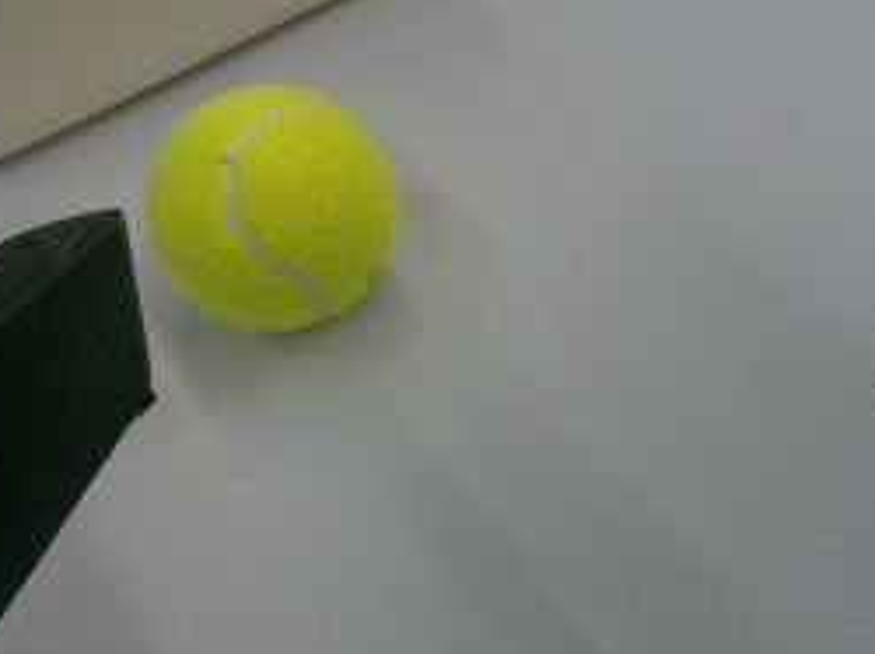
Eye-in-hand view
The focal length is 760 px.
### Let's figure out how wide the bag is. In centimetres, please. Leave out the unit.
not in frame

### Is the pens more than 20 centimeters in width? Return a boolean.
not in view

### open gripper how much for the tennis ball? In centimetres, please. Leave out the unit.
6.3

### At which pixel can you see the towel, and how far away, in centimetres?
not in view

